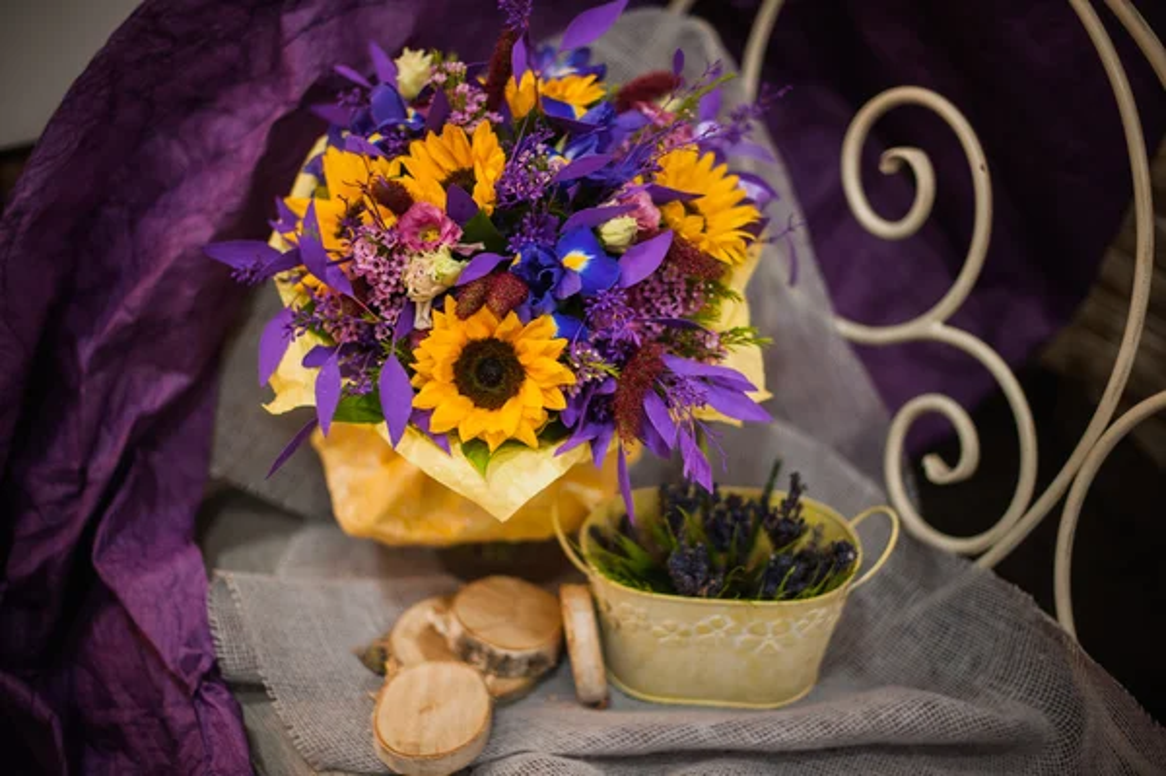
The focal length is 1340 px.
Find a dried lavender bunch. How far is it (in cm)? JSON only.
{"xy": [725, 547], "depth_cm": 87.9}
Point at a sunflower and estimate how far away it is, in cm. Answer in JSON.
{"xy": [490, 376], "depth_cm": 76.9}
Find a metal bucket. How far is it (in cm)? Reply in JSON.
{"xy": [720, 629], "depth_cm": 84.2}
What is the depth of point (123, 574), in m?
0.903
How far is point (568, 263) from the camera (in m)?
0.773
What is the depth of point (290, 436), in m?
0.978
